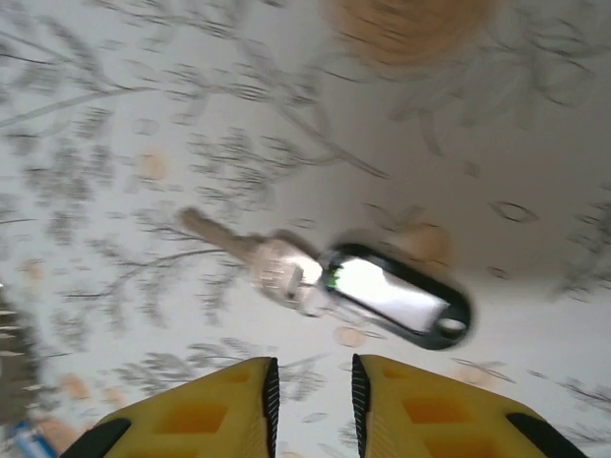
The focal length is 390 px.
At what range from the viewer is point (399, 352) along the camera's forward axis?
124 millimetres

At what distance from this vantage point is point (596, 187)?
8.8 cm

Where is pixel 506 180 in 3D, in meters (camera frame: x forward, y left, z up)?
(0.094, -0.050, 0.012)

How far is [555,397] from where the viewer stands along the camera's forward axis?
0.361 ft

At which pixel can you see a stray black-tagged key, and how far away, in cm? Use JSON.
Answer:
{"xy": [387, 291], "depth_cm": 11.6}

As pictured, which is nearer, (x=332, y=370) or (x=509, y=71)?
(x=509, y=71)

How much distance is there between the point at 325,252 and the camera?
0.393 ft

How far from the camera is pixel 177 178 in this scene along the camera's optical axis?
0.427 ft

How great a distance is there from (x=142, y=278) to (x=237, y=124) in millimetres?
79

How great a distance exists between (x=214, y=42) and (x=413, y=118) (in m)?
0.060

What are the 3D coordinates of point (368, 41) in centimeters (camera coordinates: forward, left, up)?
(9.4, -1.6, 4.6)

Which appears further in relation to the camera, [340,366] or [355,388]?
[340,366]

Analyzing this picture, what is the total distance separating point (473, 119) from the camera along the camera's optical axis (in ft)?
0.301

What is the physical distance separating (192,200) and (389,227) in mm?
67

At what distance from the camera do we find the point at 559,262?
9.6 centimetres

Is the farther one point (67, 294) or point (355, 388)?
point (67, 294)

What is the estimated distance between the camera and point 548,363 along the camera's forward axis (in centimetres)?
10.7

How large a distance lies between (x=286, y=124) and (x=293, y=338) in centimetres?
7.5
